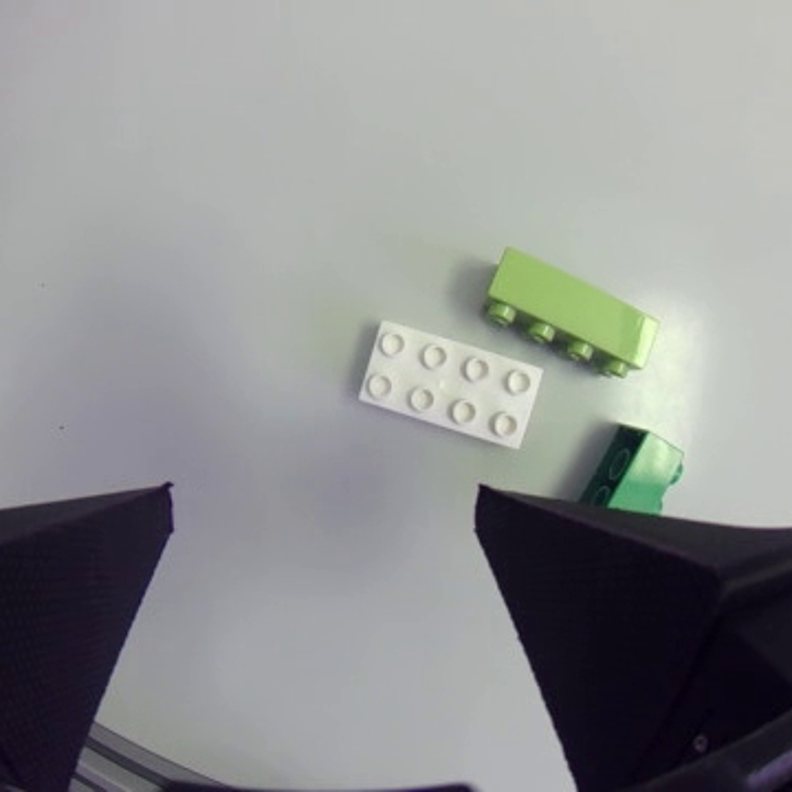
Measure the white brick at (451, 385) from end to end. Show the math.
Actual size ≈ 6.3 cm
Endpoints: (368, 359), (532, 410)
Apparent size = √((532 - 368)² + (410 - 359)²) = 172 px
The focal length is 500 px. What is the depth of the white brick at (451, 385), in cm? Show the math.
Distance = focal length · actual size / apparent size = 500 · 6.3 / 172 = 18.3 cm
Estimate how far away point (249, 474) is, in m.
0.216
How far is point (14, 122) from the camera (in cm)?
26.3
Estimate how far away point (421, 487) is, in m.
0.198
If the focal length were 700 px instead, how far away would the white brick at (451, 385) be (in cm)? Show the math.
Distance = focal length · actual size / apparent size = 700 · 6.3 / 172 = 25.6 cm
